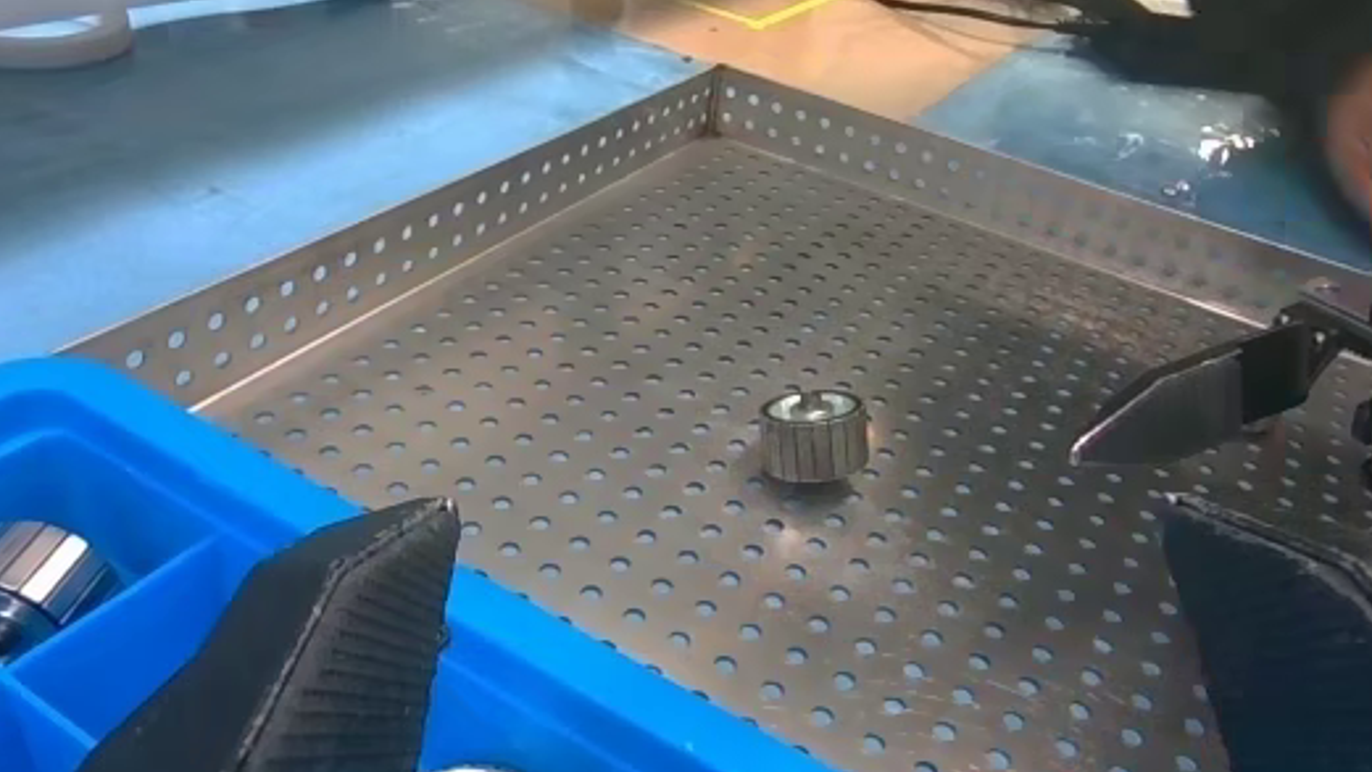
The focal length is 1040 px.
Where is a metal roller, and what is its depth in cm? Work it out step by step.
Pixel: (815, 438)
Edge pixels: (762, 437), (867, 437)
Span in the image = 867 − 762 = 105 px
Physical span ≈ 3.5 cm
Distance from the camera = focal length × physical span ÷ span in the image = 1040 × 3.5 ÷ 105 = 34.7 cm
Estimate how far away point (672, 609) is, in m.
0.29
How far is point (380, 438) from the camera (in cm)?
33.9
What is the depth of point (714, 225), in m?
0.49
